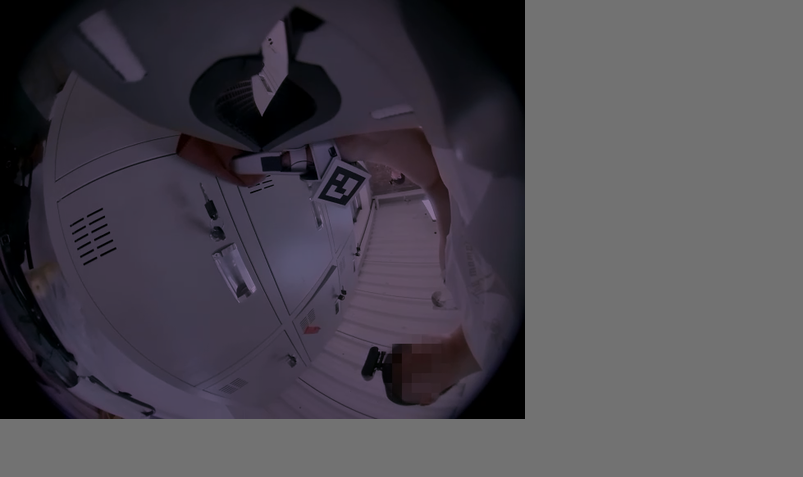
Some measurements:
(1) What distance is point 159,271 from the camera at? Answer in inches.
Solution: 5.1in
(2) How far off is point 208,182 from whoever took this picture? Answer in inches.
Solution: 7.3in
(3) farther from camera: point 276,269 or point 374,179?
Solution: point 374,179
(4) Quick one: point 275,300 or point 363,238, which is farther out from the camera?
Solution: point 363,238
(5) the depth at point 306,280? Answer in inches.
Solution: 12.0in
